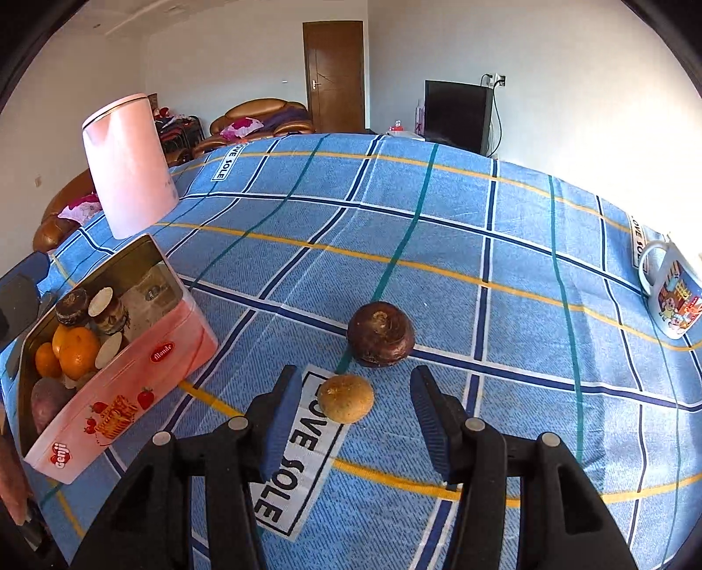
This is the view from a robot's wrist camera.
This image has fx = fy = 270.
**Jaw opening for the dark brown fruit located at 380,333 in cm? Spell it out.**
Four centimetres.

**Tell which is farther away: the blue checked cloth or the dark brown fruit located at 380,333.**
The blue checked cloth.

**dist the blue checked cloth located at 438,228 to the dark brown fruit located at 380,333 in cm? Spell it out.**
Sixteen centimetres.

**Camera distance of the small tan fruit located at 346,398 in cm? Spell it out.**
Twelve centimetres.

